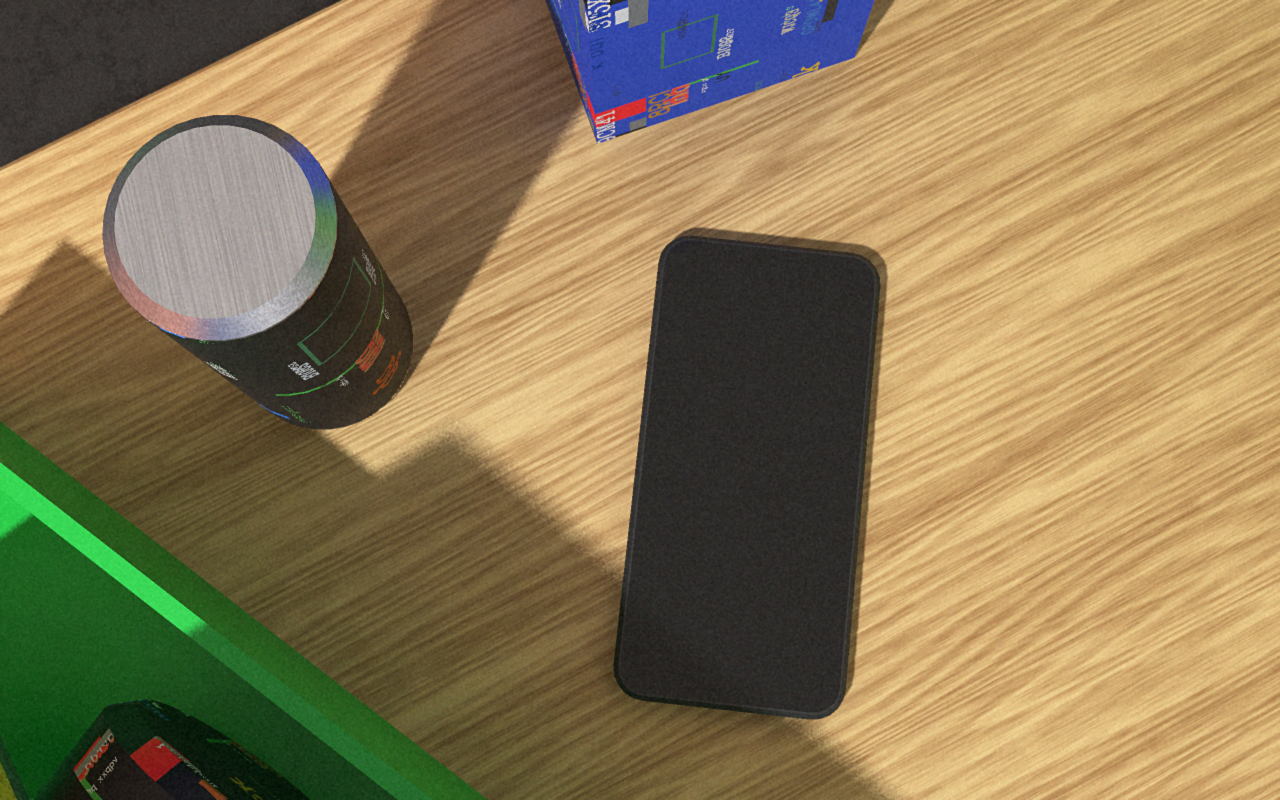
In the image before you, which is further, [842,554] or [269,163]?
[842,554]

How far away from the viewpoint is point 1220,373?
48.8cm

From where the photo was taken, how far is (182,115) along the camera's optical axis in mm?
502

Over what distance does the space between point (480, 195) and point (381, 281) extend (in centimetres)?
8.1

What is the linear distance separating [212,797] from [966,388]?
0.248m

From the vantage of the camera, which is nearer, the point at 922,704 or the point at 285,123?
the point at 922,704

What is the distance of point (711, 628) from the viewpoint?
466 millimetres

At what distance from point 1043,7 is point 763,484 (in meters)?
0.180

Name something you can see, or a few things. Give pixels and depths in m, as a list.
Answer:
- phone (749, 479): 0.473 m

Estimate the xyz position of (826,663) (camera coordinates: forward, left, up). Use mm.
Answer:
(464, -54, -77)

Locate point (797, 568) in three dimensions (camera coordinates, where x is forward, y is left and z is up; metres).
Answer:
(0.469, -0.046, -0.050)

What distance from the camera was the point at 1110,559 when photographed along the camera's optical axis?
0.478 meters

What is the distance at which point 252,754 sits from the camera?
0.456m

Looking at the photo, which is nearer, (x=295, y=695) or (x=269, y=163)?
(x=269, y=163)

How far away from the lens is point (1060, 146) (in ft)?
1.642

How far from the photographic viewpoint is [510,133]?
1.644 ft

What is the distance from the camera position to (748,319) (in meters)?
0.482
